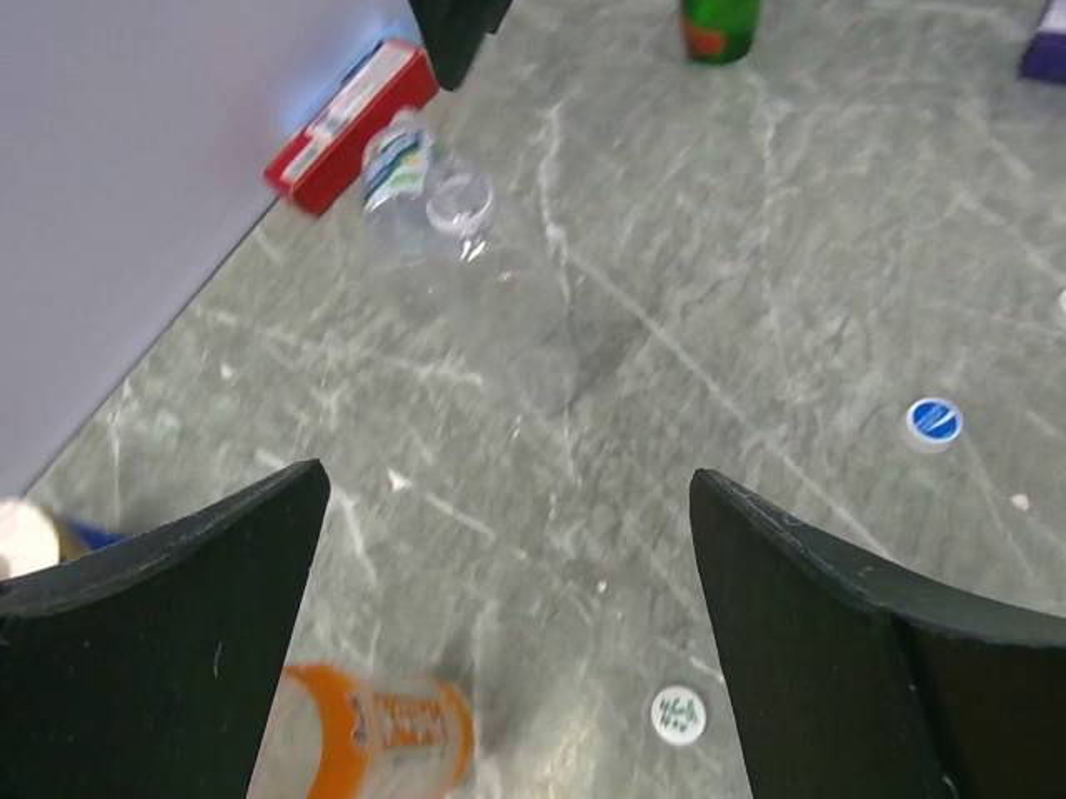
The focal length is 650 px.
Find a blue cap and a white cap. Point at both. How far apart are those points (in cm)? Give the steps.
Blue cap: at (933, 423), depth ≈ 38.3 cm
White cap: at (673, 714), depth ≈ 35.2 cm
Difference across the image ≈ 22.5 cm
Depth difference = 38.3 - 35.2 = 3.1 cm
Total distance = sqrt(difference across the image^2 + depth difference^2) = sqrt(22.5^2 + 3.1^2) = 22.7 cm
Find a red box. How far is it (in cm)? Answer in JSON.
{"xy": [350, 125], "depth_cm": 58.1}
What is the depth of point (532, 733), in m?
0.37
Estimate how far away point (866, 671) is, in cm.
7.1
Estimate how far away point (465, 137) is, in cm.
60.0
